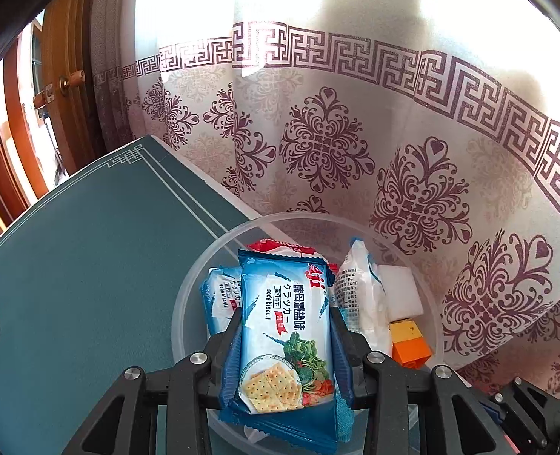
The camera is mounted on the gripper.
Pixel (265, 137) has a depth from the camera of 23 centimetres.
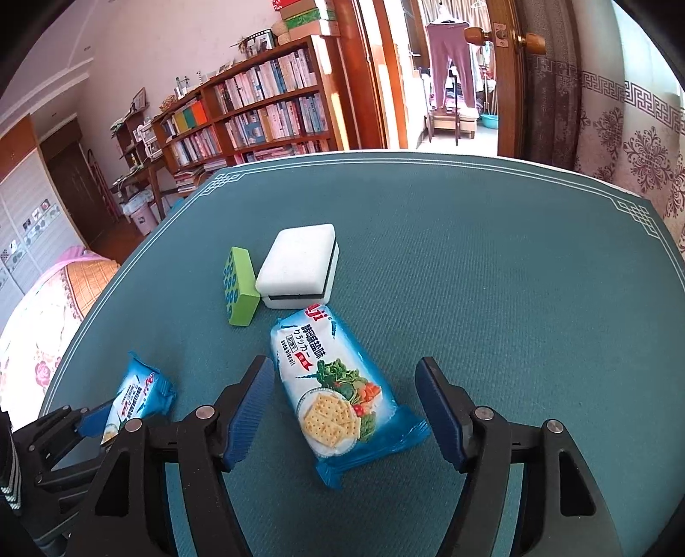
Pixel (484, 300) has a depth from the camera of 15 centimetres.
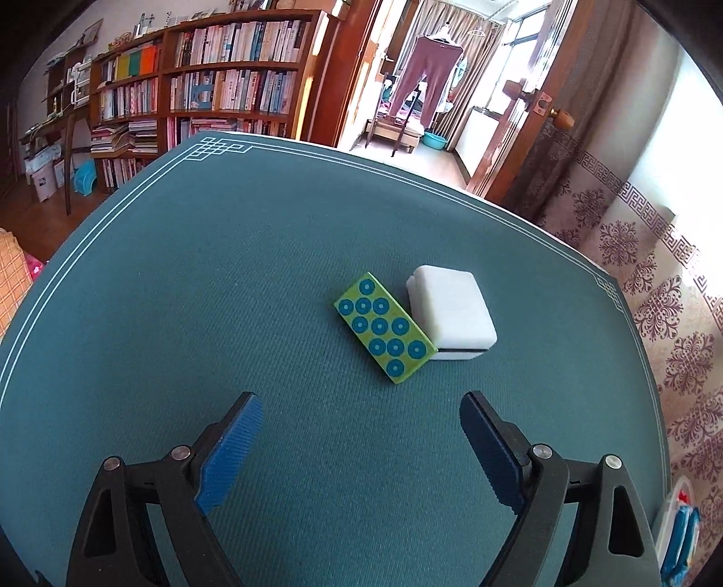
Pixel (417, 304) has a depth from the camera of 17 centimetres.
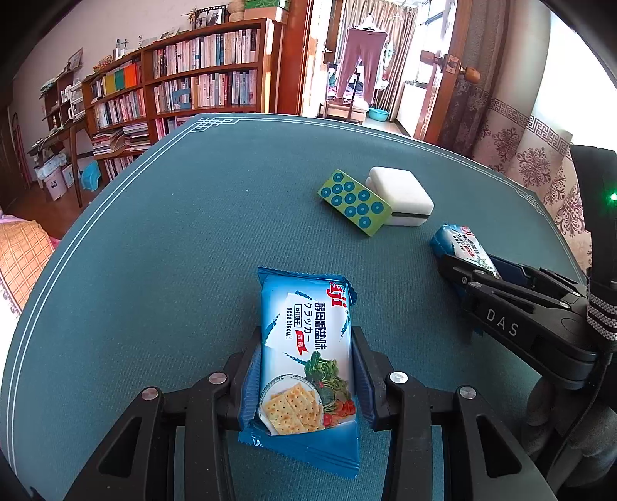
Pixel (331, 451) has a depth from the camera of 8 centimetres.
